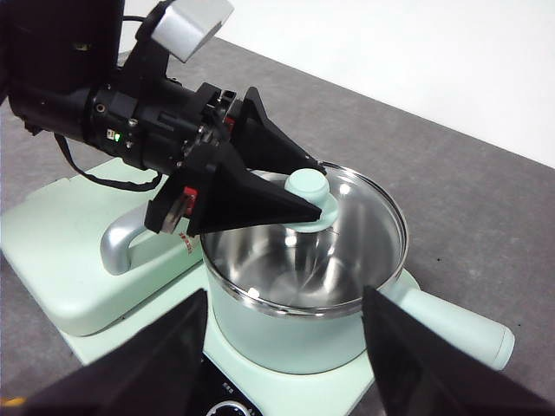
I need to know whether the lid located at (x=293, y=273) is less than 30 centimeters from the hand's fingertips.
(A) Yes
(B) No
A
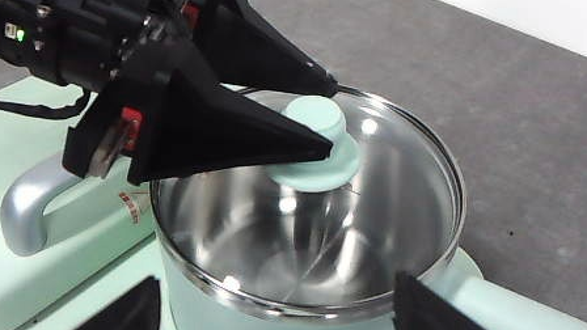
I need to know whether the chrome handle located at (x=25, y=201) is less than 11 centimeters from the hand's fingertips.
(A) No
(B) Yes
A
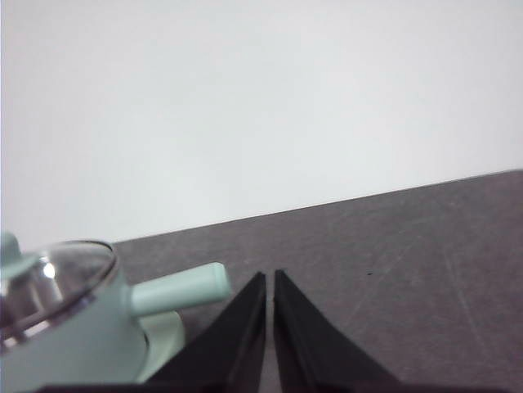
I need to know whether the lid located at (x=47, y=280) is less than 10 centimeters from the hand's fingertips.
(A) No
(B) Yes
A
